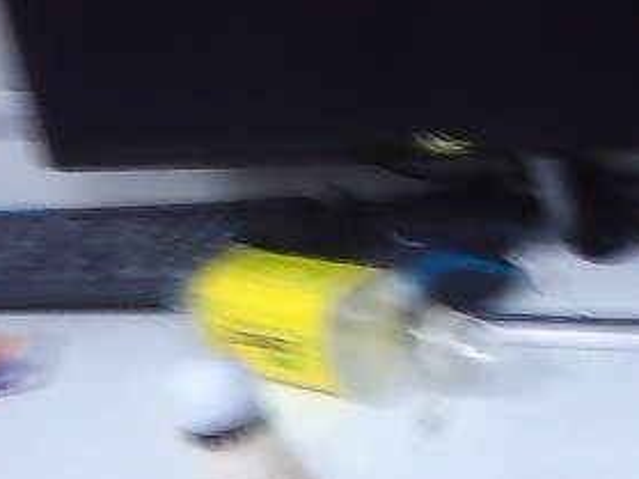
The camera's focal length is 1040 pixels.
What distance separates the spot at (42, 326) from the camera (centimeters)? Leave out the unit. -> 66.0
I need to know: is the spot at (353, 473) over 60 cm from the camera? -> no
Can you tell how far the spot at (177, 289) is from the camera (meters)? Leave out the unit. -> 0.628
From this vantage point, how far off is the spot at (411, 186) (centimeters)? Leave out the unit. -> 67.6
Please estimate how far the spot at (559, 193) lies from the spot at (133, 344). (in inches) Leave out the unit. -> 10.3
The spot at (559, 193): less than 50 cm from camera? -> no
